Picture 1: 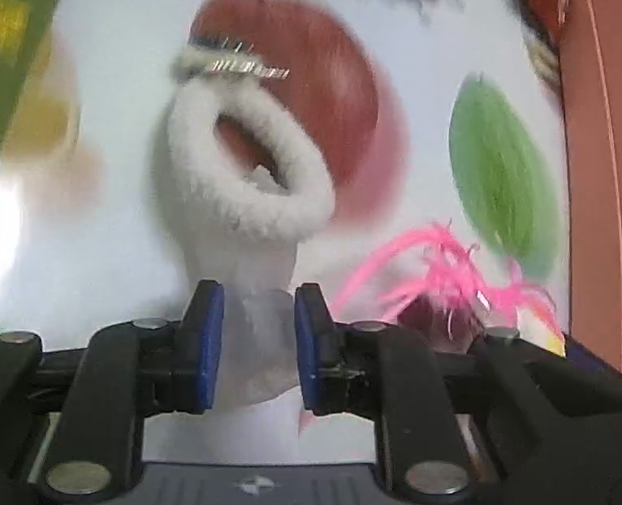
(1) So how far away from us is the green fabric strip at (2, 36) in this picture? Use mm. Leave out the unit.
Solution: 134
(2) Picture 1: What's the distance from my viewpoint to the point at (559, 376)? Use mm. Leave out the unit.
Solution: 90
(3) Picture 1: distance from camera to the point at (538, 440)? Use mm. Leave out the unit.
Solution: 72
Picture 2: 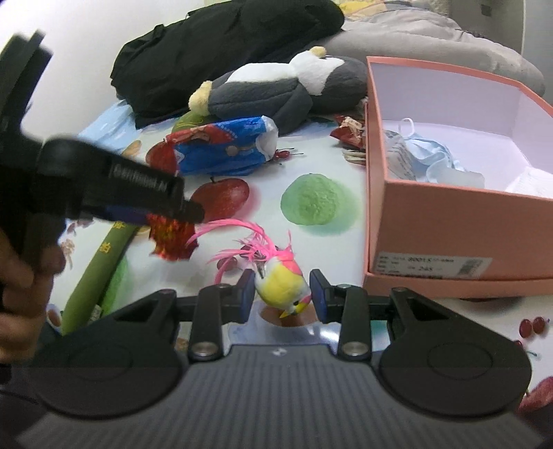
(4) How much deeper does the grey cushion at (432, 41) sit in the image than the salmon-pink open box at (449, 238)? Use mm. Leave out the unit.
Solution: 335
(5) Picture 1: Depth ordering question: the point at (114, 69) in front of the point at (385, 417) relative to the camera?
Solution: no
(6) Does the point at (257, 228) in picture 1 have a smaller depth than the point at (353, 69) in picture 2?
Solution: yes
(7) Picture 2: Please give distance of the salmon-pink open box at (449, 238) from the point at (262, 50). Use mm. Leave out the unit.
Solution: 541
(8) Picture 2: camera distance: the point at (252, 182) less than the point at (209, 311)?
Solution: no
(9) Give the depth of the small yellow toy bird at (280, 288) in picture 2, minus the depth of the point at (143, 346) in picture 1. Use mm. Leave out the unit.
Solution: 32
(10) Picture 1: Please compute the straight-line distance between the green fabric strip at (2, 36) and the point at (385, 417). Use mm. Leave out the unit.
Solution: 129
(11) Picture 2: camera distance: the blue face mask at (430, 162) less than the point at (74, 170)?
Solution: no
